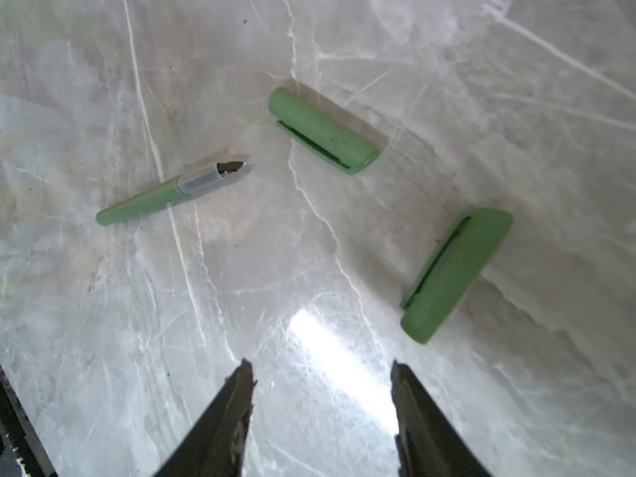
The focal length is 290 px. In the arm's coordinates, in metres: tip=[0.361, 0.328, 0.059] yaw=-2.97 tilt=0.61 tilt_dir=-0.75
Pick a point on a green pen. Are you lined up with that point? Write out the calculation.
Green pen: pixel (179, 188)
Going straight down, the gripper lands at: (355, 329)
Offset right in the image ≈ -0.100 m
Offset up in the image ≈ 0.066 m
Image right, in the arm's axes = (cos(yaw), sin(yaw)) = (cos(-2.97), sin(-2.97)) = (-0.985, -0.171)
Image up, in the arm's axes = (-sin(yaw), cos(yaw)) = (0.171, -0.985)
Move = offset right · image right + offset up · image up = -0.100 · (-0.985, -0.171) + 0.066 · (0.171, -0.985) = (0.110, -0.048) m
New position = tip + move = (0.361, 0.328) + (0.110, -0.048) = (0.471, 0.280) m
Length of the move = √(0.110² + (-0.048)²) = 0.120 m
Lined up (within 0.02 m)? 0.120 ≥ 0.02, so no
